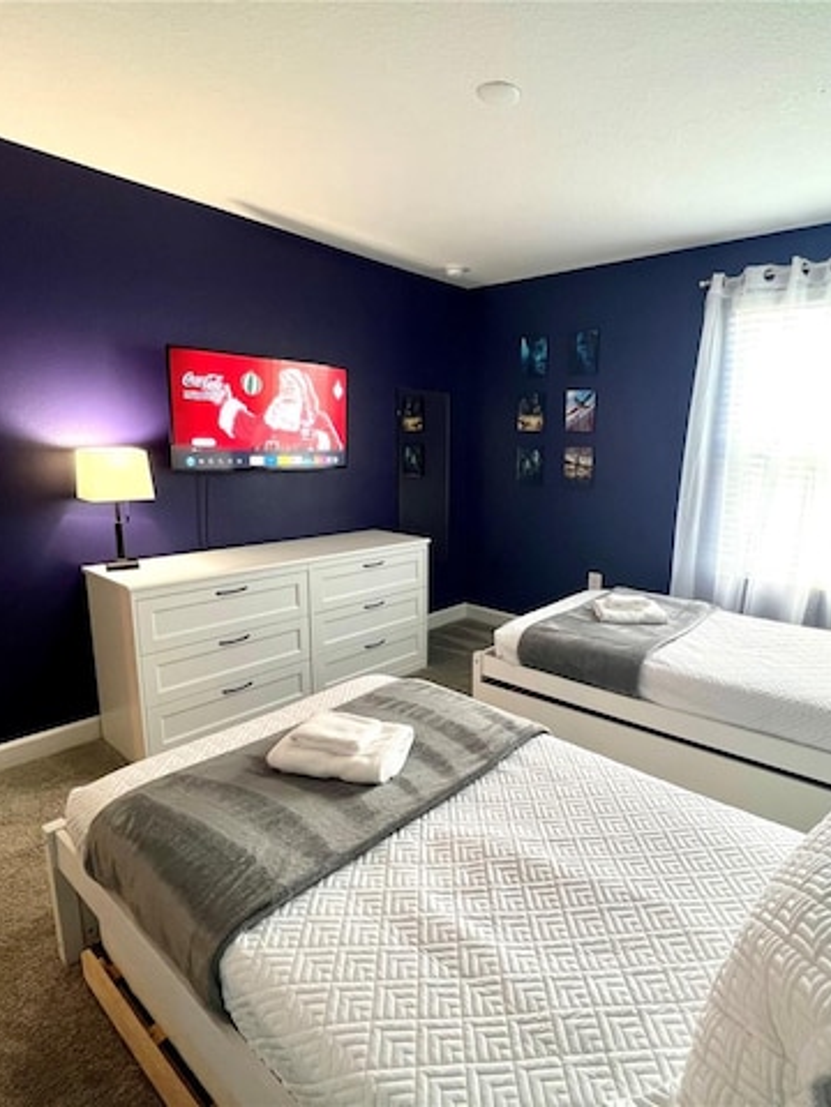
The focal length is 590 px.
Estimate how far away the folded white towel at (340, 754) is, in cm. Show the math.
Edge pixels: (279, 739), (407, 759)
Physical size: about 31.4 cm
Apparent size = sqrt((407 - 279)^2 + (759 - 739)^2) = 130 px
Depth = focal length * physical size / apparent size = 590 * 31.4 / 130 = 142.5 cm
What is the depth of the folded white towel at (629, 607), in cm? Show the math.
Edge pixels: (590, 608), (665, 608)
Physical size: about 34.9 cm
Apparent size = 665 - 590 = 75 px
Depth = focal length * physical size / apparent size = 590 * 34.9 / 75 = 274.5 cm
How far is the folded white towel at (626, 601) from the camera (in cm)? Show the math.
Edge pixels: (595, 599), (656, 602)
Physical size: about 29.4 cm
Apparent size = sqrt((656 - 595)^2 + (602 - 599)^2) = 61 px
Depth = focal length * physical size / apparent size = 590 * 29.4 / 61 = 284.4 cm
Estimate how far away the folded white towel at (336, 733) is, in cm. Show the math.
Edge pixels: (295, 727), (374, 743)
Physical size: about 20.4 cm
Apparent size = sqrt((374 - 295)^2 + (743 - 727)^2) = 81 px
Depth = focal length * physical size / apparent size = 590 * 20.4 / 81 = 148.6 cm
